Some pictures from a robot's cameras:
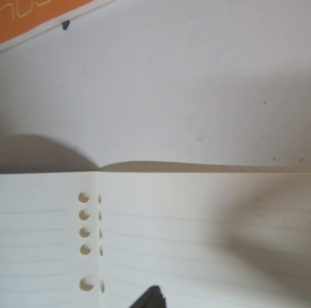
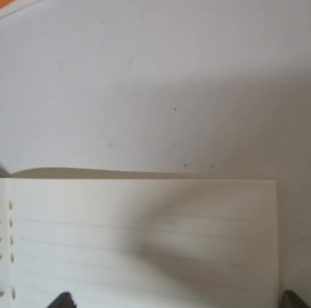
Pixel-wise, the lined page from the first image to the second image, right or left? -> left
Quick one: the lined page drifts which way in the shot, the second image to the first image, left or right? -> right
